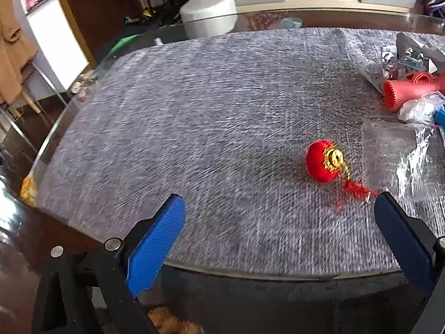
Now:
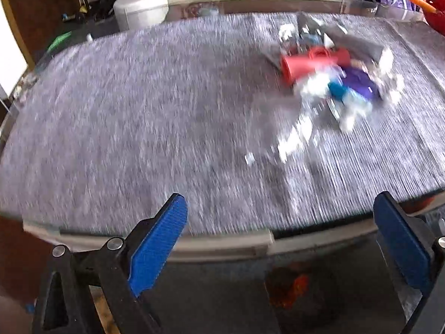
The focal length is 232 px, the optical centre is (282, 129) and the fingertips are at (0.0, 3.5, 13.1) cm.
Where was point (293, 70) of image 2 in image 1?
[398, 95]
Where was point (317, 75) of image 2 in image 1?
[424, 103]
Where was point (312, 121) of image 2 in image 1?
[418, 154]
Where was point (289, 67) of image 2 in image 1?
[394, 92]
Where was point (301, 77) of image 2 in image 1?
[407, 103]
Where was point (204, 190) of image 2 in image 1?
[304, 225]
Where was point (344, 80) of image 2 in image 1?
out of view
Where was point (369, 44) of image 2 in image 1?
out of view
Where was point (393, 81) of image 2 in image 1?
out of view
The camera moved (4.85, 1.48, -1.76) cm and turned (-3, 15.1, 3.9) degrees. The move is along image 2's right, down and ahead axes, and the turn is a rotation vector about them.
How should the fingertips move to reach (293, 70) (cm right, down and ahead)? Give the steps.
Same point in image 1: (398, 95)
Lens distortion: too large to triangulate
Estimated depth ≈ 27.6 cm
Right of the camera ≈ 1.4 cm
Down from the camera ≈ -7.2 cm
From the fingertips = (right, down, depth) - fingertips = (1.4, -7.2, 27.6) - (0.0, 3.5, 13.1) = (1.4, -10.7, 14.5) cm
Between the fingers? no
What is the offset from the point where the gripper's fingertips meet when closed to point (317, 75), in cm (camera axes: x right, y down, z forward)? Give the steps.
Same point in image 1: (424, 103)
Lens distortion: too large to triangulate
Estimated depth ≈ 26.8 cm
Right of the camera ≈ 4.2 cm
Down from the camera ≈ -6.4 cm
From the fingertips = (right, down, depth) - fingertips = (4.2, -6.4, 26.8) - (0.0, 3.5, 13.1) = (4.2, -9.9, 13.7) cm
Between the fingers? no
